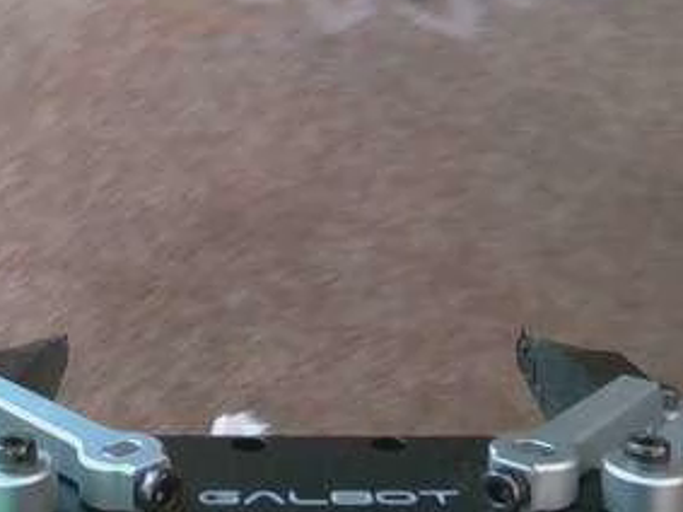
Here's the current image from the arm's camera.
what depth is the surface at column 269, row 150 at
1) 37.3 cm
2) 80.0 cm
1

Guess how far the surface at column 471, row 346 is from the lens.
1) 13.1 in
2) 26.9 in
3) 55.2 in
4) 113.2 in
1

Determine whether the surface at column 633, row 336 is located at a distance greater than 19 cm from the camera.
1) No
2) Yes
2

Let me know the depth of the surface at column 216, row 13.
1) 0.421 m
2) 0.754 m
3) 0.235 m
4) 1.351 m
1

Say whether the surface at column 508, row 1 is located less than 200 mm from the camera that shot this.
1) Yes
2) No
2

